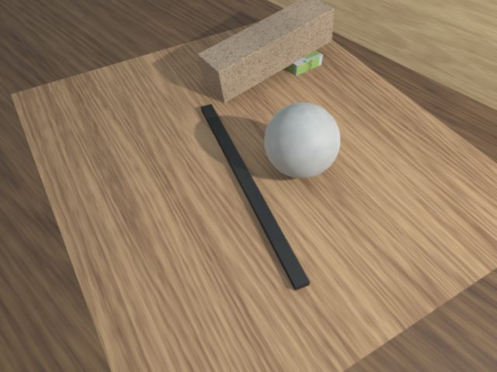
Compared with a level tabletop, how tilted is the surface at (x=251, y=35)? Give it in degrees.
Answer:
~8 degrees
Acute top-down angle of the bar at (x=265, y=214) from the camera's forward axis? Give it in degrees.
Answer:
~23 degrees
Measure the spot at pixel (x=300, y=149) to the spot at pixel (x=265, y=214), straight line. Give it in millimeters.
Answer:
~62 millimetres
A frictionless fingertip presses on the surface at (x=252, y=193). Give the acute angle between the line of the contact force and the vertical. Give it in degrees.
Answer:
~1 degree
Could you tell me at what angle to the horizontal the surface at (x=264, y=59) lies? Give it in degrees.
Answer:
~90 degrees
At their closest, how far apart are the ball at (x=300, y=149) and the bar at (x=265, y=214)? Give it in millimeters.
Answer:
~22 millimetres
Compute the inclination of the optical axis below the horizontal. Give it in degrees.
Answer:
~50 degrees
